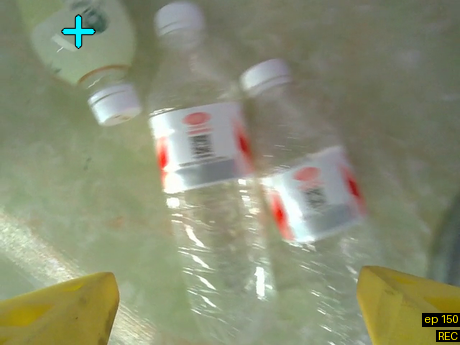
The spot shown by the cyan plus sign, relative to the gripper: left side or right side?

Left

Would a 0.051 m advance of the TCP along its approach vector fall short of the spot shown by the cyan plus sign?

Yes

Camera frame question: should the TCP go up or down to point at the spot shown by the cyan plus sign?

Up

